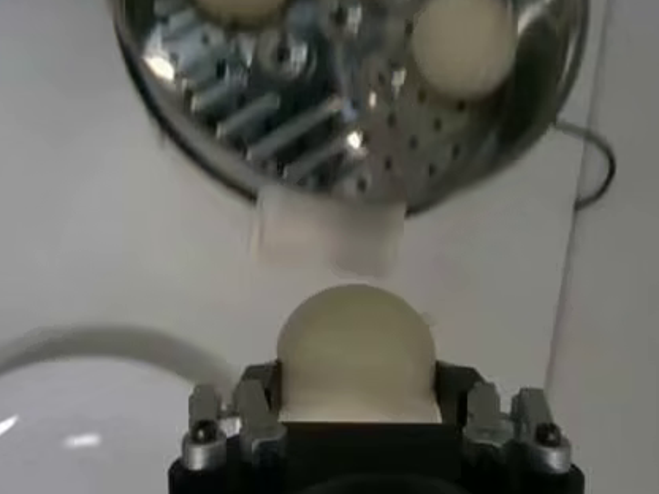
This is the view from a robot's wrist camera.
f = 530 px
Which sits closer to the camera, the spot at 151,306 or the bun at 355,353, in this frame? The bun at 355,353.
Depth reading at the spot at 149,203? 0.467 m.
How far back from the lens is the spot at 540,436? 0.150 m.
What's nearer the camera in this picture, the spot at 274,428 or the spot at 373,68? The spot at 274,428.
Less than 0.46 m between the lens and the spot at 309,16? Yes.
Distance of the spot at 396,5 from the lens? 0.376 m.
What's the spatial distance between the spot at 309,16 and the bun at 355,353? 0.247 m.
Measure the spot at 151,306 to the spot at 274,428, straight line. 0.333 m.
